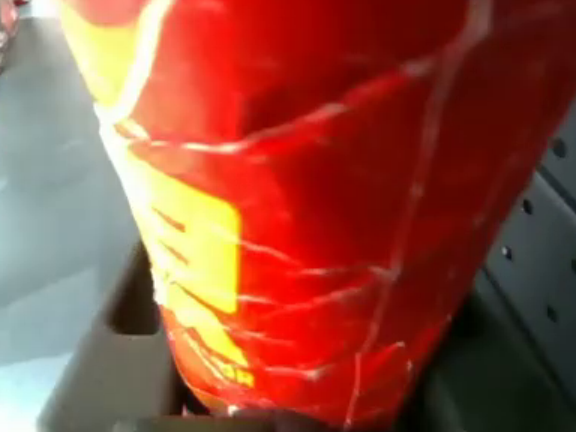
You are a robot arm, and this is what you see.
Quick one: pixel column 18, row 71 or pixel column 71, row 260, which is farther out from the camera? pixel column 18, row 71
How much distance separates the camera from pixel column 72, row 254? 198 millimetres
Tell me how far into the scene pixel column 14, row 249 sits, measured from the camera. 202 millimetres
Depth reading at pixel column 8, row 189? 227 millimetres
